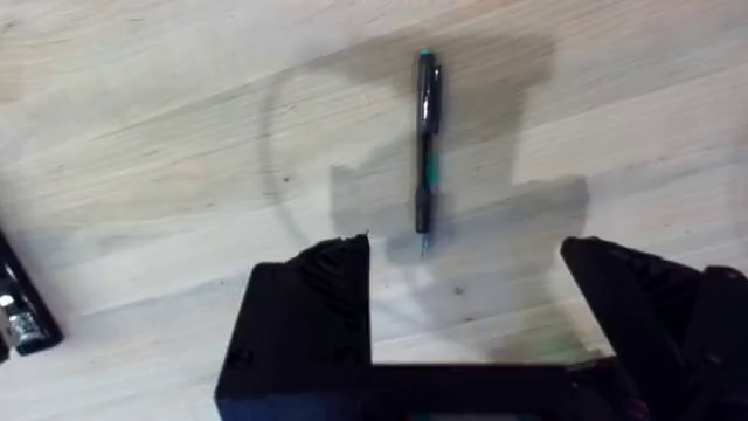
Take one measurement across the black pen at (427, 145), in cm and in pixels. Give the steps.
Actual size: about 14.5 cm
Edge pixels: (426, 248), (429, 50)
Apparent size = sqrt((429 - 426)^2 + (248 - 50)^2) = 198 px
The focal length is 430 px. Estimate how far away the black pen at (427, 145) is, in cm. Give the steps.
Depth = focal length * actual size / apparent size = 430 * 14.5 / 198 = 31.5 cm
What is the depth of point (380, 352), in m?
0.36
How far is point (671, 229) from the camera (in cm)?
31.1
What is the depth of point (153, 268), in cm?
36.3
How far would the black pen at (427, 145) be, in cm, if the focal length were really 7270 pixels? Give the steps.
Depth = focal length * actual size / apparent size = 7270 * 14.5 / 198 = 532.4 cm
